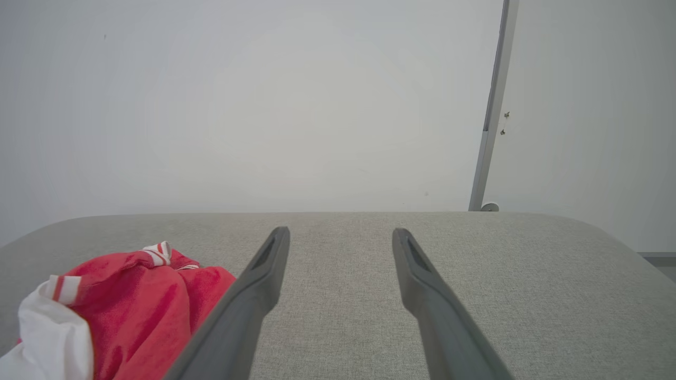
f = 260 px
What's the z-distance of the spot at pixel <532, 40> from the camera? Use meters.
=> Close to 0.506 meters.
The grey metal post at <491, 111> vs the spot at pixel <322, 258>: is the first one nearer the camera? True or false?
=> false
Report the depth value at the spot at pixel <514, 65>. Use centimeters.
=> I'd estimate 52.9 centimeters.
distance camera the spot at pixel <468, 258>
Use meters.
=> I'd estimate 0.319 meters.
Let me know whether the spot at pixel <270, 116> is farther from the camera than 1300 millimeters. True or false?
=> false
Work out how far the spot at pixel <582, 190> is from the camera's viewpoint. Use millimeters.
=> Maybe 618 millimeters.
